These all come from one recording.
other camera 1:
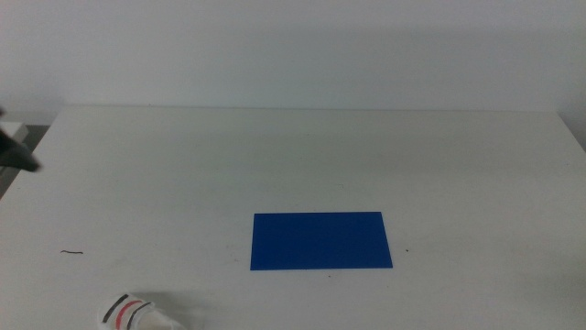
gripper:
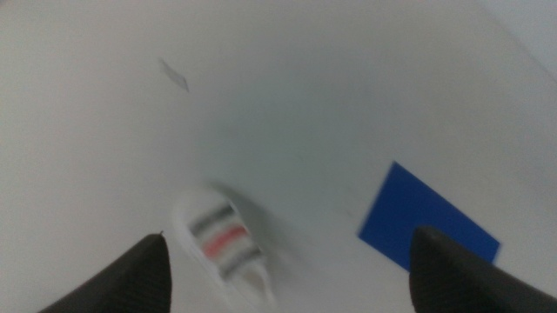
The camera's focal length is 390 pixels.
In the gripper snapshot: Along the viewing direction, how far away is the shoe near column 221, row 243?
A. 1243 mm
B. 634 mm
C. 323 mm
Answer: C.
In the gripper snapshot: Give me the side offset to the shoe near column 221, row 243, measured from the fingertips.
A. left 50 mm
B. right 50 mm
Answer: A.
